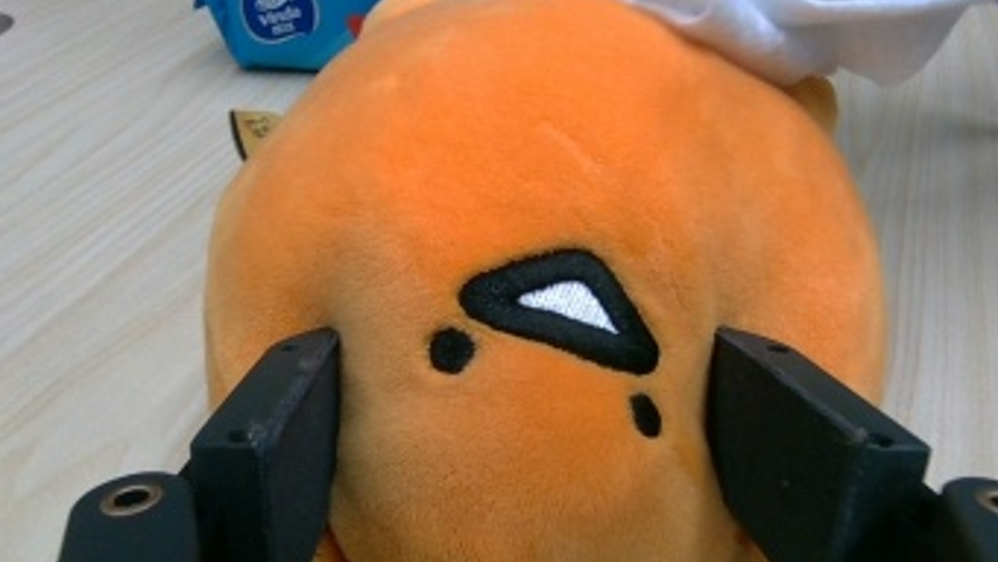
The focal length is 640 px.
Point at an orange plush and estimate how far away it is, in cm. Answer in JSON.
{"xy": [534, 197], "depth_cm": 8.3}
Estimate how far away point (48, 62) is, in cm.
31.7
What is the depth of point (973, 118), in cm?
26.3
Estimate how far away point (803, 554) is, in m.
0.073
